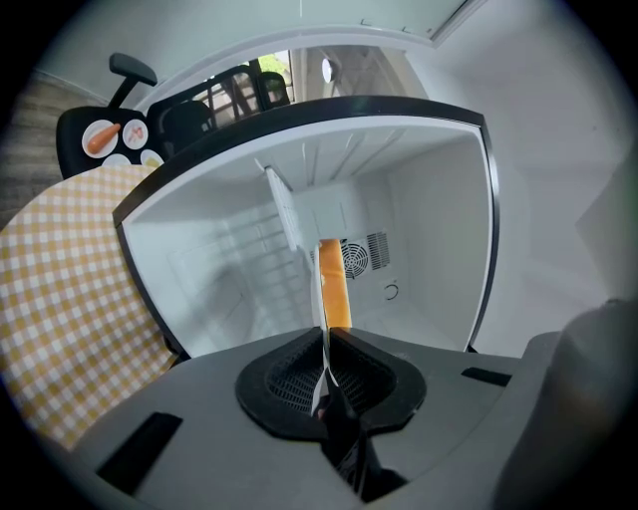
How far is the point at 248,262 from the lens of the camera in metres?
0.319

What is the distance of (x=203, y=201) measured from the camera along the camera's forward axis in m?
0.147

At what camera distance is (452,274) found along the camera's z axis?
0.669ft

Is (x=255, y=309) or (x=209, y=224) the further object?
(x=255, y=309)

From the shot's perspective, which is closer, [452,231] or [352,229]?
[452,231]

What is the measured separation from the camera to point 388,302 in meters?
0.381

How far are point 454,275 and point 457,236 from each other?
0.219 feet

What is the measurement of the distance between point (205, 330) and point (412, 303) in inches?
17.21

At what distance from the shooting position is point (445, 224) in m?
0.195

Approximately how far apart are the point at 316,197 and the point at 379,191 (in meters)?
0.137

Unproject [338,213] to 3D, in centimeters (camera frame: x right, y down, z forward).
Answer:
(3.3, -8.5, 30.9)

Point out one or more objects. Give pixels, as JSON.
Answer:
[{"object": "bread", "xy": [334, 284]}]

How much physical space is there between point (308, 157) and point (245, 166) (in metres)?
0.060

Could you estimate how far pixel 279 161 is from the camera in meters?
0.123

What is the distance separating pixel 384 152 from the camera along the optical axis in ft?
0.519

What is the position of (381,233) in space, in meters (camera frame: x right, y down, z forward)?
(0.134, -0.047, 0.330)

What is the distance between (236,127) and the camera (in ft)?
0.269

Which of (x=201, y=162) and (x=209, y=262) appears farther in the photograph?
(x=209, y=262)
